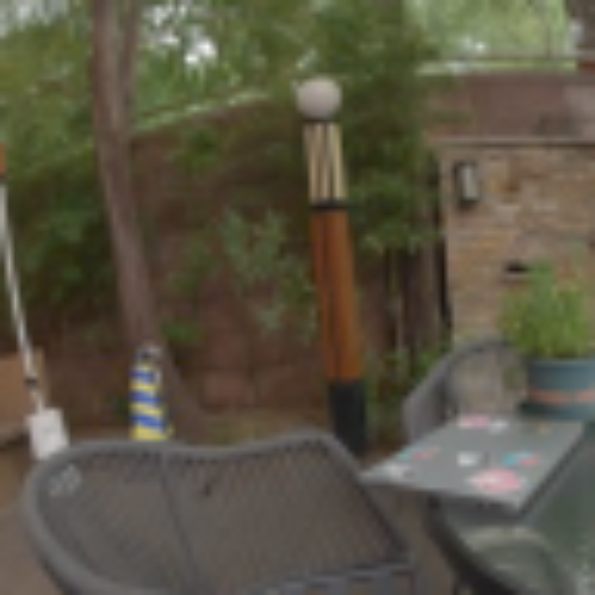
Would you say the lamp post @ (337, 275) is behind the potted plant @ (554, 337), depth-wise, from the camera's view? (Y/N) Y
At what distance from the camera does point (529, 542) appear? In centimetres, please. 47.6 centimetres
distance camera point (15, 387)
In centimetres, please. 313.4 centimetres
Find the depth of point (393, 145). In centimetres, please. 297.0 centimetres
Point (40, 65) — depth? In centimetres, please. 324.0 centimetres
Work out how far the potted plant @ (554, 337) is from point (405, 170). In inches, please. 93.1 inches
